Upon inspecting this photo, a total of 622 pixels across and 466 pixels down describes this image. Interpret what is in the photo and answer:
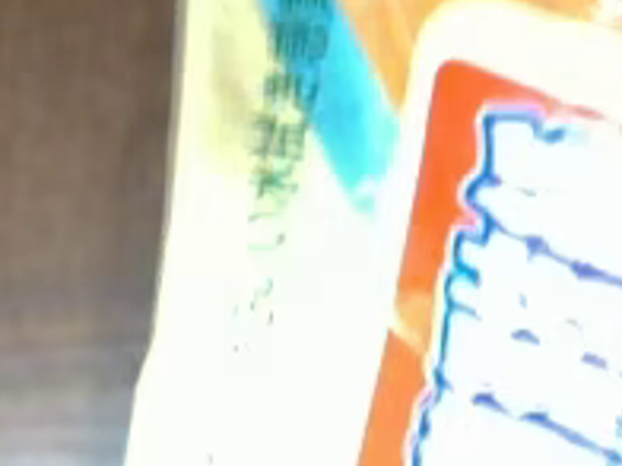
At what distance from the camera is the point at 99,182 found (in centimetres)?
19.1

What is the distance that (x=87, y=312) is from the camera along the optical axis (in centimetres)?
19.9

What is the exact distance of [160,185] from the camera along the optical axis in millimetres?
186

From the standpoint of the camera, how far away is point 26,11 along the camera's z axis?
0.189m
